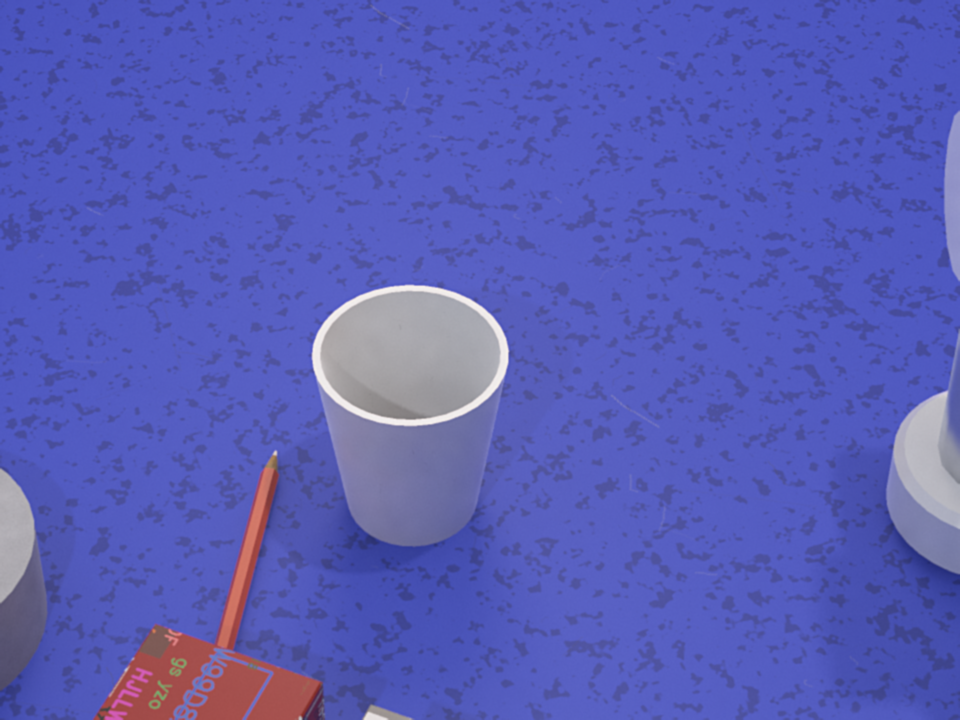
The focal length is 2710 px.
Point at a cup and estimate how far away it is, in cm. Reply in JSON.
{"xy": [411, 379], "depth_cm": 115.1}
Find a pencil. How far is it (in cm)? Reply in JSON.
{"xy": [248, 555], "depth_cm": 112.6}
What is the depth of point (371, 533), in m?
1.142
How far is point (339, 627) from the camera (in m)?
1.109
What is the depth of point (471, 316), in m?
1.118
